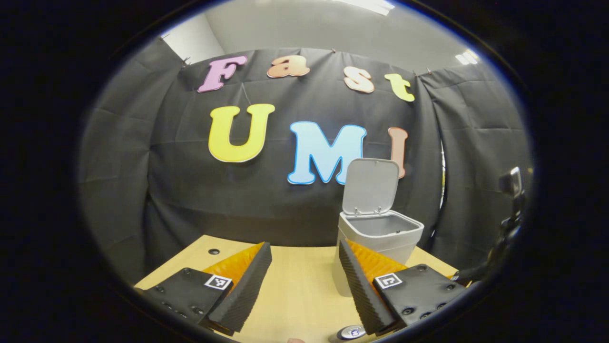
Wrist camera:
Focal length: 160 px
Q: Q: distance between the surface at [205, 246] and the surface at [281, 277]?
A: 42.1cm.
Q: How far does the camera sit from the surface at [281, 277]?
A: 43.8cm.
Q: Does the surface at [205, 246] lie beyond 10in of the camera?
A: Yes.
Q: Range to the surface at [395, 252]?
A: 28.7cm.
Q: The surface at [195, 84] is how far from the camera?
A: 57.8cm.
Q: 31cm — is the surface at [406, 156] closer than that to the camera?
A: No.
